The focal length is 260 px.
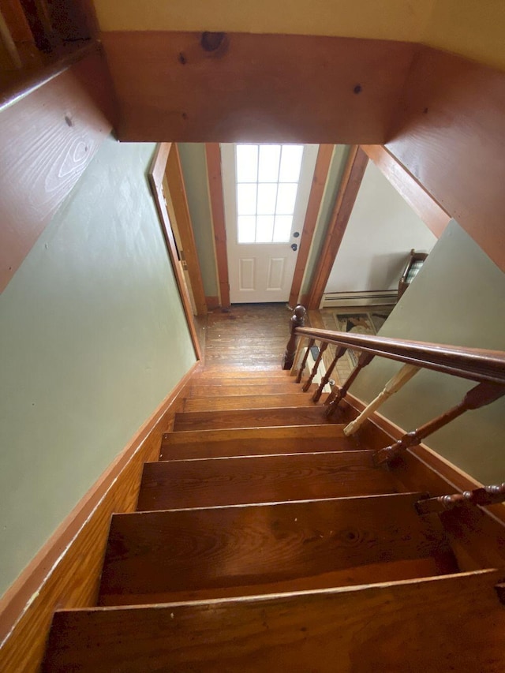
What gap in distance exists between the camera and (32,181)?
438 millimetres

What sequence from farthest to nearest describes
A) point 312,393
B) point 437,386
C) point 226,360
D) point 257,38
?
1. point 226,360
2. point 312,393
3. point 437,386
4. point 257,38

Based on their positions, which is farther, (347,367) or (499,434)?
(347,367)

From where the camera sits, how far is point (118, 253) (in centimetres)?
93

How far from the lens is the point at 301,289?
140 inches

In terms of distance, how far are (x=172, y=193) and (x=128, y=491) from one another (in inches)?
97.5

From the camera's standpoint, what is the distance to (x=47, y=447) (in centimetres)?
56

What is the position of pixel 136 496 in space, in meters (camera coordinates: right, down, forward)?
(-0.41, 0.57, 0.93)

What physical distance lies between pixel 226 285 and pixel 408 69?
282cm

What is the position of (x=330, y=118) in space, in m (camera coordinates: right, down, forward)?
(0.23, -0.64, 0.77)

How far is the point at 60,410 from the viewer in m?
0.60

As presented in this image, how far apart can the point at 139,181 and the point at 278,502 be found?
4.52 feet

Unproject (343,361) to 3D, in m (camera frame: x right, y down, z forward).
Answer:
(1.07, 0.30, 3.04)

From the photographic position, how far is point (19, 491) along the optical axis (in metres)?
0.48

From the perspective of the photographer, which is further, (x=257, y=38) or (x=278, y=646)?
(x=257, y=38)

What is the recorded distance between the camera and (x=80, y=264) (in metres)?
0.68

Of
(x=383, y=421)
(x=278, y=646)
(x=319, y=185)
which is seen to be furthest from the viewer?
(x=319, y=185)

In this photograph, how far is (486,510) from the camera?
2.22 feet

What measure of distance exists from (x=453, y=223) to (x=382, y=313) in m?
2.80

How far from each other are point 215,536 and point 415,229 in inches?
132

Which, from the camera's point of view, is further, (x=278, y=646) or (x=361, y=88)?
(x=361, y=88)

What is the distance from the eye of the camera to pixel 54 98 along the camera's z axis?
1.61ft

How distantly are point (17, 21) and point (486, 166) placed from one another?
0.98 metres
